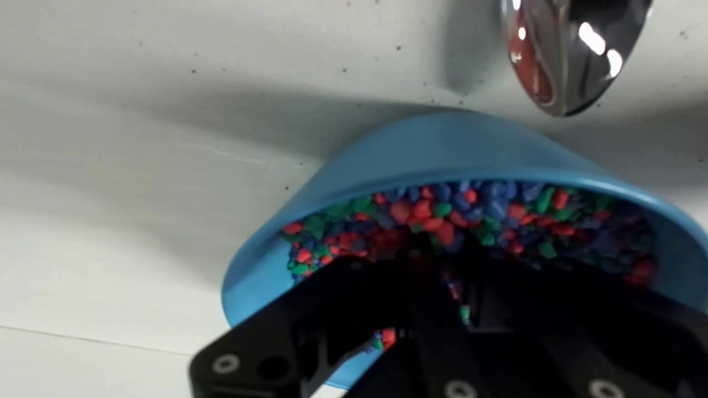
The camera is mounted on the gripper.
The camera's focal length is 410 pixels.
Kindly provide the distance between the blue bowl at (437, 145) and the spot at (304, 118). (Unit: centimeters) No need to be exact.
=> About 7 cm apart.
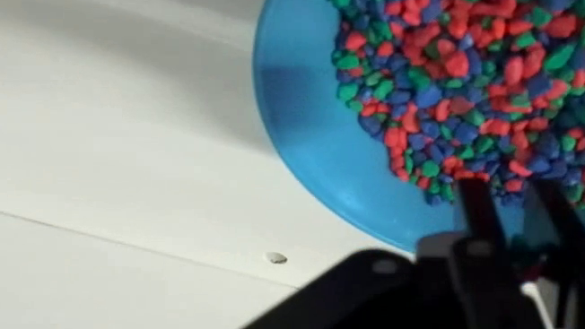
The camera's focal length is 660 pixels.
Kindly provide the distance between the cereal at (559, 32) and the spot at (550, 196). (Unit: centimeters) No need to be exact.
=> About 7 cm apart.
